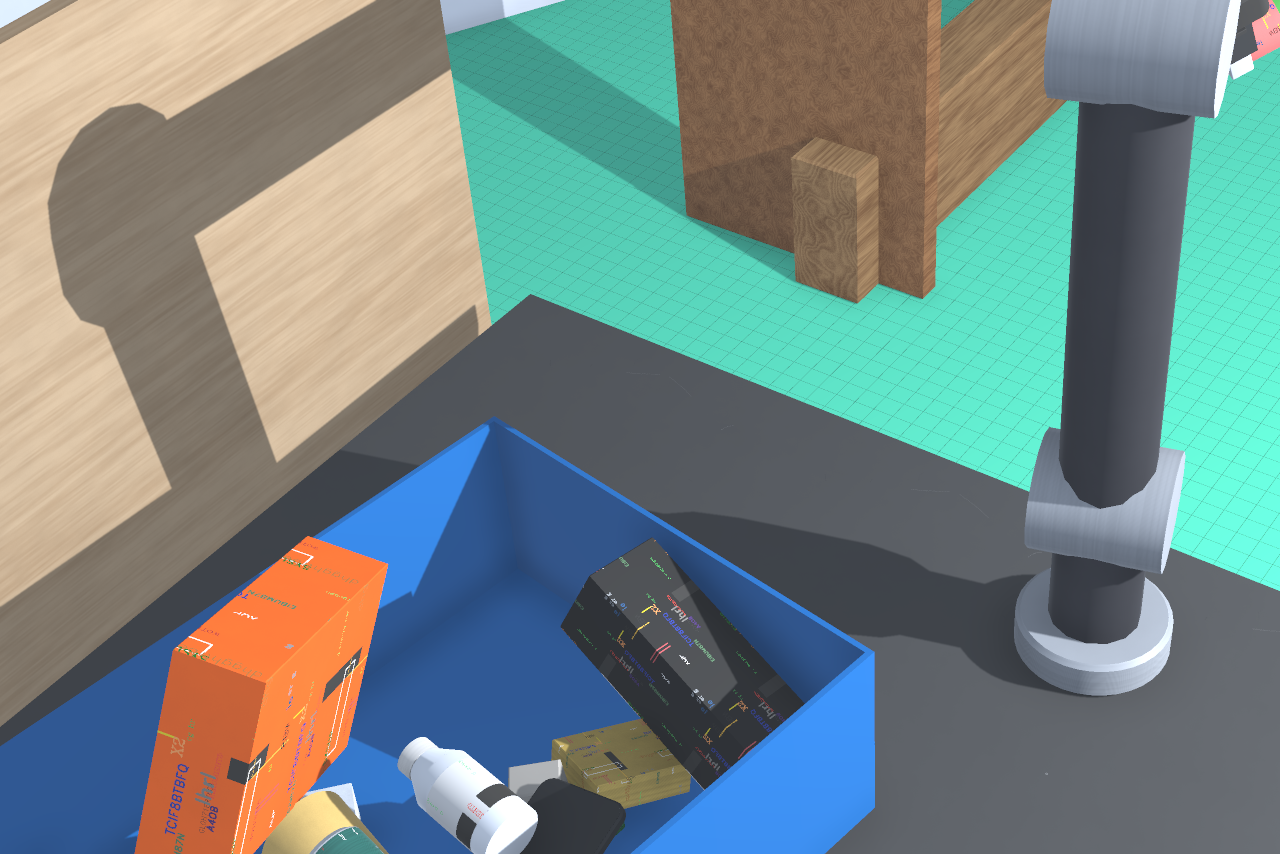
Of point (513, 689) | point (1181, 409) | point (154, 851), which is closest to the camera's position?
point (154, 851)

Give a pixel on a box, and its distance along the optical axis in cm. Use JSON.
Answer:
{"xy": [678, 661], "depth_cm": 143.9}

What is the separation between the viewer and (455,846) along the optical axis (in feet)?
4.91

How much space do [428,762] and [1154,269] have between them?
0.60 meters

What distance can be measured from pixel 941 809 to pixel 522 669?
362mm

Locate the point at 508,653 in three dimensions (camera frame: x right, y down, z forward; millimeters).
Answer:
(-109, 187, 1646)

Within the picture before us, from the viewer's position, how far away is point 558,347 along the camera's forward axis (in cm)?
196.1

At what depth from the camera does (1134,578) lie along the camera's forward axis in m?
1.52

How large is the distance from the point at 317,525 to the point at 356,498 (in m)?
0.05

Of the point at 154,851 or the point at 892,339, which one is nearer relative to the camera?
the point at 154,851

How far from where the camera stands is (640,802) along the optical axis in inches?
57.61

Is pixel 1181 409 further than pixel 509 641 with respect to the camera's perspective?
Yes

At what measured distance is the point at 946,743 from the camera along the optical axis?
1.54m

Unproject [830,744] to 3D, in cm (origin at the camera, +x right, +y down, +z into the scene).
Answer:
(13.4, 22.3, 140.1)

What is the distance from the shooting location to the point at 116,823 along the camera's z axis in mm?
1496

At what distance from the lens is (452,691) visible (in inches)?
63.72

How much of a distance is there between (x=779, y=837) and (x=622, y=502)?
0.29 metres

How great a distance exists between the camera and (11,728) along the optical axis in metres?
1.63
